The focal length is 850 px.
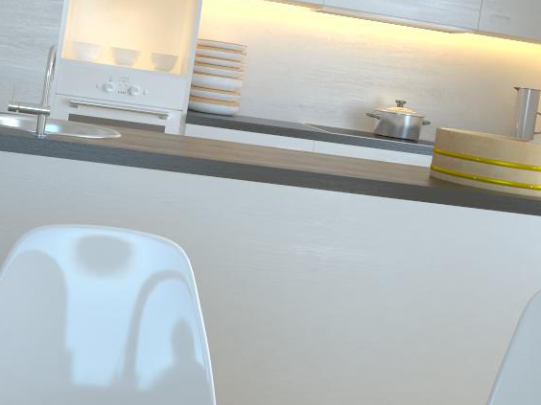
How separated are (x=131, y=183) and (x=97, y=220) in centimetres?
12

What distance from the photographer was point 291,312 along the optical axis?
2.10m

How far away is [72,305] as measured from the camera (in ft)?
4.18

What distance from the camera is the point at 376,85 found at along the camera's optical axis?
4531 millimetres

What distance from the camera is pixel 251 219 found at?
2.04 metres

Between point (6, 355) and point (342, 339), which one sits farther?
point (342, 339)

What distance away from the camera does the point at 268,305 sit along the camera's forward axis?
2088mm

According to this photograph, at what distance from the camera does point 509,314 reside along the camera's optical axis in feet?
7.29

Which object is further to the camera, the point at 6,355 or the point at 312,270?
the point at 312,270

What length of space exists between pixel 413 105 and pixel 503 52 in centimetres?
59

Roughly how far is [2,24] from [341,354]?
2.22m

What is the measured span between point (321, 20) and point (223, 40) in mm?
534

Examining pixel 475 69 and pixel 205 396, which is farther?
pixel 475 69

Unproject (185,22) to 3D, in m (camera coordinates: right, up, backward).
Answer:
(-0.42, 0.89, -4.13)

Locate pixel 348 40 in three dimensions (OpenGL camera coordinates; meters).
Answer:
(0.42, 0.86, -4.46)

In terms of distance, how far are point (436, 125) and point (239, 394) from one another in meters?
2.85

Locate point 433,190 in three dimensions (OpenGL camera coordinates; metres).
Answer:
(0.40, 0.03, -2.12)

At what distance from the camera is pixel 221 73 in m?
4.07

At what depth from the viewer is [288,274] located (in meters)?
2.08

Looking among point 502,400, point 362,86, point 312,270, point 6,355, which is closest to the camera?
point 6,355

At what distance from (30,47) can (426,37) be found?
2.13 m

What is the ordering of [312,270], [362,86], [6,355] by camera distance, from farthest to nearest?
[362,86] > [312,270] > [6,355]

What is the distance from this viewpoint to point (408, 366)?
2.19 meters
